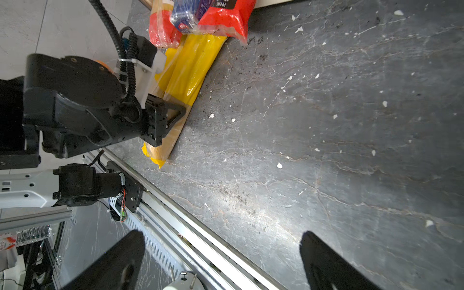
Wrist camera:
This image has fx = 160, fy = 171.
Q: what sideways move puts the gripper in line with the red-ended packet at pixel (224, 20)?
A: Right: 0.6 cm.
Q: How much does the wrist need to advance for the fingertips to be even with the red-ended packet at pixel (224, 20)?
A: 19.3 cm.
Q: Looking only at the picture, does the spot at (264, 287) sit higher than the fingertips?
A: No.
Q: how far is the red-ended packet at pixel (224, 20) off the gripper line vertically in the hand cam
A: Up: 12.7 cm.
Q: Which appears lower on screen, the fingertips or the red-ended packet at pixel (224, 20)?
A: The fingertips.
